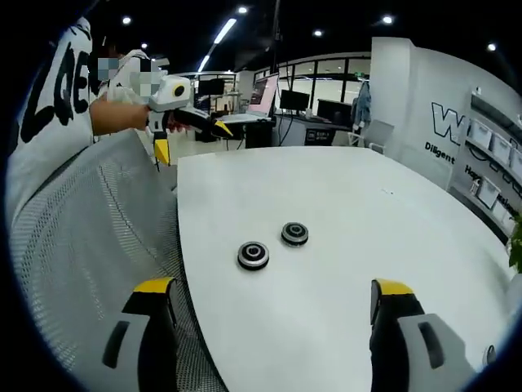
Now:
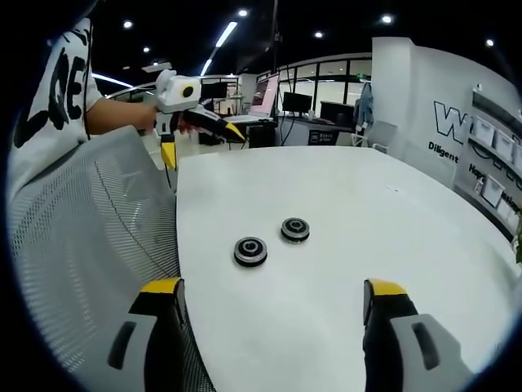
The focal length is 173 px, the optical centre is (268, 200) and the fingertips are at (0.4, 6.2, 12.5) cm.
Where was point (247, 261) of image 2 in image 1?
[250, 265]
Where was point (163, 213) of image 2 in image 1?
[165, 216]
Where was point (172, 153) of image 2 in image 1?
[165, 150]
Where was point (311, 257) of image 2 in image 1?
[311, 261]
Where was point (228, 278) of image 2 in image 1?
[233, 282]
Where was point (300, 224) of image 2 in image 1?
[300, 228]
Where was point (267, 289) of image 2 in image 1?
[271, 292]
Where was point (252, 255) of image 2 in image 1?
[255, 259]
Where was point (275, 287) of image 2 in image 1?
[277, 290]
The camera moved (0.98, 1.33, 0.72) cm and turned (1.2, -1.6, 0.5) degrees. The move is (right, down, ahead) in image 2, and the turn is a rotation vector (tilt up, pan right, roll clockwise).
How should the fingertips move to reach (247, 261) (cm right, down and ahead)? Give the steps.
In image 1: (250, 265)
Lens distortion: small
With the camera's turn undone = (250, 265) rotated by (-1.2, 1.6, -0.5) degrees = (255, 269)
Parallax in x = 255 - 247 = 8 px, too small to triangulate
Estimated depth ~ 19.9 cm
Right of the camera ~ -2.6 cm
Down from the camera ~ 7.3 cm
Offset = (right, down, depth) - fingertips = (-2.6, 7.3, 19.9) - (0.4, 6.2, 12.5) = (-3.0, 1.1, 7.4) cm
Is that point where the fingertips would close? no
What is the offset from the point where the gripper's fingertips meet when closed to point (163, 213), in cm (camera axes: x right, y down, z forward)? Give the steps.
In image 1: (165, 216)
Lens distortion: too large to triangulate
Estimated depth ~ 27.3 cm
Right of the camera ~ -19.3 cm
Down from the camera ~ 2.4 cm
Offset = (right, down, depth) - fingertips = (-19.3, 2.4, 27.3) - (0.4, 6.2, 12.5) = (-19.7, -3.8, 14.8) cm
Is that point where the fingertips would close? no
